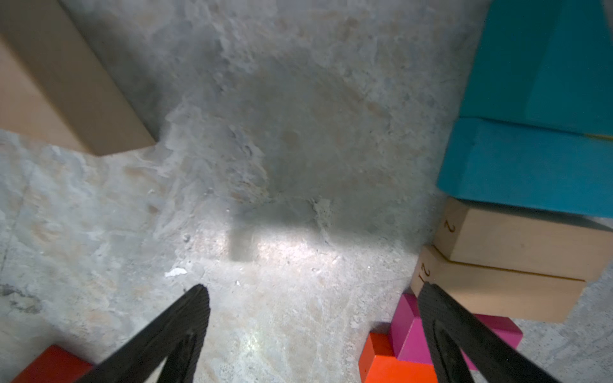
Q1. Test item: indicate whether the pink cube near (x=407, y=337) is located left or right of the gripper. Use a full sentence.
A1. With the gripper as reference, the pink cube near (x=407, y=337) sits to the right.

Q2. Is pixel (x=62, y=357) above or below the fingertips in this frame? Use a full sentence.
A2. In the frame, pixel (x=62, y=357) is below the fingertips.

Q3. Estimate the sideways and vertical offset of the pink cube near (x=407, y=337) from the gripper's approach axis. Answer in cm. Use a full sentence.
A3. To line the gripper up with the pink cube near (x=407, y=337) in its own frame, it should move 4.9 centimetres to the right and 2.7 centimetres down.

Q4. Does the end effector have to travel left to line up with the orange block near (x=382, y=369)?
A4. no

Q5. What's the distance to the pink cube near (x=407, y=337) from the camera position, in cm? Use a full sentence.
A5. Along the camera's viewing axis, the pink cube near (x=407, y=337) is 11.2 centimetres out.

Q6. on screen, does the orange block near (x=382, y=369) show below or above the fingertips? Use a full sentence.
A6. The orange block near (x=382, y=369) appears below the fingertips in the shot.

